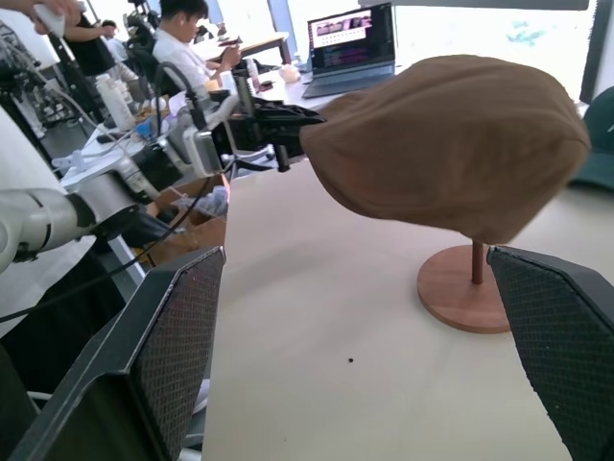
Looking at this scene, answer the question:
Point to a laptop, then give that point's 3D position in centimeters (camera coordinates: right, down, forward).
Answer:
[350, 43], at (16.9, -64.5, 130.3)

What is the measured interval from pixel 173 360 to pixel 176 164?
409mm

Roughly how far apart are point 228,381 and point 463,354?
25.1cm

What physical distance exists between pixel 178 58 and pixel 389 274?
4.891 ft

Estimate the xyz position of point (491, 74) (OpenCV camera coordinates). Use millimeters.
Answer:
(139, -114, 274)

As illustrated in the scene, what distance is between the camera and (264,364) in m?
0.426

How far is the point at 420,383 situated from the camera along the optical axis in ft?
1.190

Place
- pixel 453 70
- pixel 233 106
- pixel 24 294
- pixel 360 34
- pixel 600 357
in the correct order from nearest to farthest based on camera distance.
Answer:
pixel 600 357
pixel 453 70
pixel 233 106
pixel 24 294
pixel 360 34

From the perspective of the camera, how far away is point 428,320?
0.422 meters

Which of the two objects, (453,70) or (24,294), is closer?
(453,70)

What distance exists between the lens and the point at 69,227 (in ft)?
1.354

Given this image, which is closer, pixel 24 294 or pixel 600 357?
pixel 600 357

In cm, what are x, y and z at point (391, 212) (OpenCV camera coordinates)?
(7.4, -1.4, 31.1)

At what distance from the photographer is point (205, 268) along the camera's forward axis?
0.087 meters

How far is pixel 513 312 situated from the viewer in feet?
0.303

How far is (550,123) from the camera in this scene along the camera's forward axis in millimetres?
251

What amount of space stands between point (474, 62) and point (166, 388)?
311 mm

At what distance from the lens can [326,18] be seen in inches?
50.80
